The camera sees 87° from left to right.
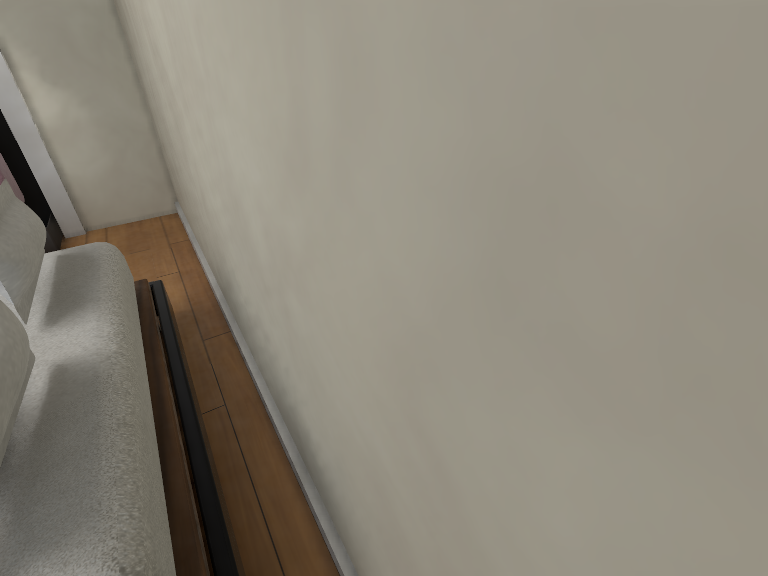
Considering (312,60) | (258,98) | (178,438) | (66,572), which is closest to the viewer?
(312,60)

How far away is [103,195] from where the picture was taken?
3.042 metres

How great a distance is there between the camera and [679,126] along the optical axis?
0.427 feet

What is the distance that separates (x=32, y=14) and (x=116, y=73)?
1.553 ft

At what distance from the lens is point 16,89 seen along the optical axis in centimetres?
251.7

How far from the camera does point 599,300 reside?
0.575ft

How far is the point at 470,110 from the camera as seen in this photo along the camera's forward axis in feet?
0.678

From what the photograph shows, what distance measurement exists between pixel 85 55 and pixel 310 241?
3179mm

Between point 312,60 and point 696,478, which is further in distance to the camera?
point 312,60

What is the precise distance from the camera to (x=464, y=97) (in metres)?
0.208

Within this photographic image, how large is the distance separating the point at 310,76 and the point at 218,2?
0.307 meters

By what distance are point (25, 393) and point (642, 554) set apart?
124.6cm

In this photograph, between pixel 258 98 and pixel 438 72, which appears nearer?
pixel 438 72

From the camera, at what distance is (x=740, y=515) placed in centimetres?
15.1

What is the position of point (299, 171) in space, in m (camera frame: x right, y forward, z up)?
(-0.097, 0.466, 0.134)

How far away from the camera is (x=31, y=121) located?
2.618 meters

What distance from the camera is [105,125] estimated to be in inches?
112.62

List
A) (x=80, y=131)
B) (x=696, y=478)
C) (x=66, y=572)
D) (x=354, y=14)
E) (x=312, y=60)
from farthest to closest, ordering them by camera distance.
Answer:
(x=80, y=131)
(x=66, y=572)
(x=312, y=60)
(x=354, y=14)
(x=696, y=478)

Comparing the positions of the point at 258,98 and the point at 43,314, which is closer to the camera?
the point at 258,98

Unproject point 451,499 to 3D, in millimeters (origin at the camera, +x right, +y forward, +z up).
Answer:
(63, 376, -196)

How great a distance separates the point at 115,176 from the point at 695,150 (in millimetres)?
3666

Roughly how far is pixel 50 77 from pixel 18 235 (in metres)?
2.151

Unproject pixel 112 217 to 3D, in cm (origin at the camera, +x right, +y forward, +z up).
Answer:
(-209.9, 313.7, 54.5)
